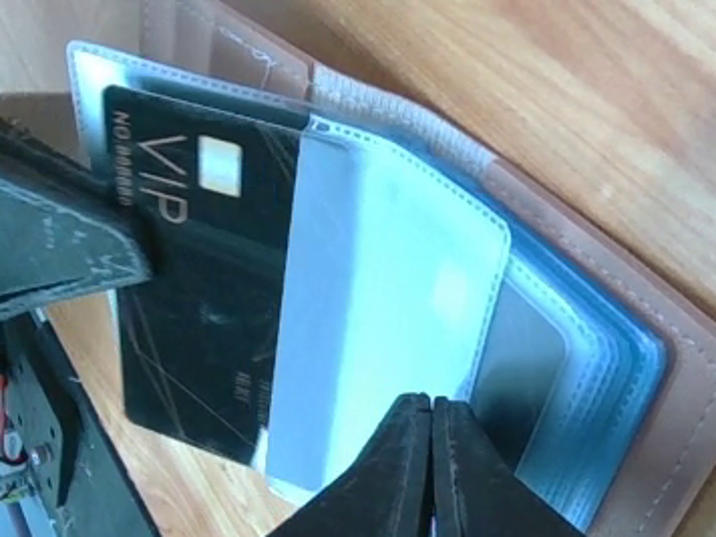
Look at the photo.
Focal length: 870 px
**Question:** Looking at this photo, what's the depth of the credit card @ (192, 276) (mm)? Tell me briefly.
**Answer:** It's roughly 189 mm from the lens.

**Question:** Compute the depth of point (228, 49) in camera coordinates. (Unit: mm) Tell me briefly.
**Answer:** Looks like 191 mm.

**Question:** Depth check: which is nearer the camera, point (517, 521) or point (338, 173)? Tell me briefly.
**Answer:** It looks like point (517, 521) is nearer.

